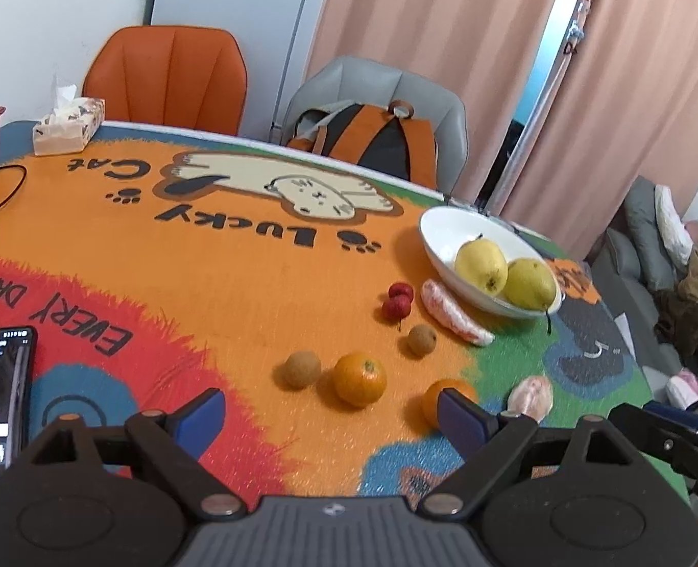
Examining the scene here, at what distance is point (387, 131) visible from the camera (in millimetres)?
859

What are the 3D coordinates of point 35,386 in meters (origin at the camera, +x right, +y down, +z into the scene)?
(-0.220, 0.070, 0.191)

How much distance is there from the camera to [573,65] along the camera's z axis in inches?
51.21

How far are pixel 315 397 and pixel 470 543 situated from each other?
9.03 inches

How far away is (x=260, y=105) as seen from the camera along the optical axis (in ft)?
3.59

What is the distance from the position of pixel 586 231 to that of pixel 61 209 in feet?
7.65

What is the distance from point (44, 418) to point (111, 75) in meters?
1.00

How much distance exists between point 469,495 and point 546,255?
0.65 metres

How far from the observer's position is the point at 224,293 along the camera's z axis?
1.053 ft

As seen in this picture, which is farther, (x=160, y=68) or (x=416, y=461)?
(x=160, y=68)

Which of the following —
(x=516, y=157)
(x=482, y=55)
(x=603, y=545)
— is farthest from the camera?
(x=516, y=157)

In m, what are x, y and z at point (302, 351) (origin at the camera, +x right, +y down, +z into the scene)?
(-0.033, 0.049, 0.269)

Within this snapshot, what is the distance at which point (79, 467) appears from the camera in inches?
2.25

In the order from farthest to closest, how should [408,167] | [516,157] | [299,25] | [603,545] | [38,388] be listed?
[516,157] → [299,25] → [408,167] → [38,388] → [603,545]

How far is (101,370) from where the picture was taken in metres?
0.22

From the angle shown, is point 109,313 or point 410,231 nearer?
point 109,313

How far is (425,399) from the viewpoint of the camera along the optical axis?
27.4cm

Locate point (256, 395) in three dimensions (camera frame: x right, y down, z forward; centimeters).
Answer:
(-6.5, 7.9, 25.4)

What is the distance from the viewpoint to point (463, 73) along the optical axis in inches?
56.26

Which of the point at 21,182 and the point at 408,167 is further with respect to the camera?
the point at 408,167

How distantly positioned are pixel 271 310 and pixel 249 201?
187mm

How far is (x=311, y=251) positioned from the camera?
0.41 m

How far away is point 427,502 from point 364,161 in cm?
82.6
